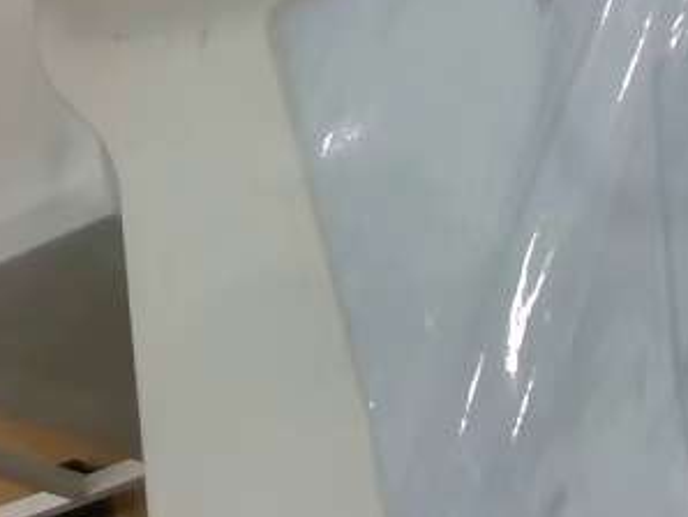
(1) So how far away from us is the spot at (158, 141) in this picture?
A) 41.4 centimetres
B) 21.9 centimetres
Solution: A) 41.4 centimetres
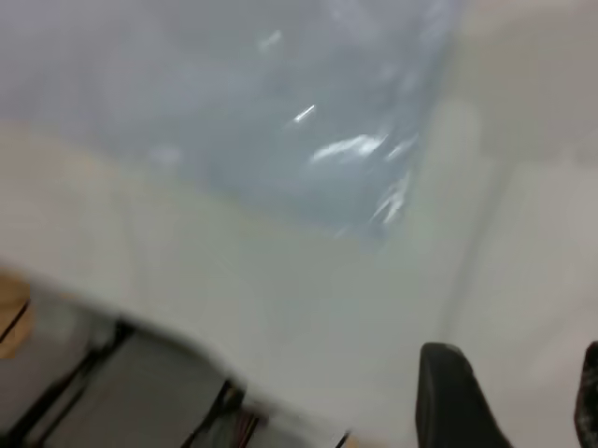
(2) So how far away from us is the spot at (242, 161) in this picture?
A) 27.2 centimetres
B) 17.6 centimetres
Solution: A) 27.2 centimetres
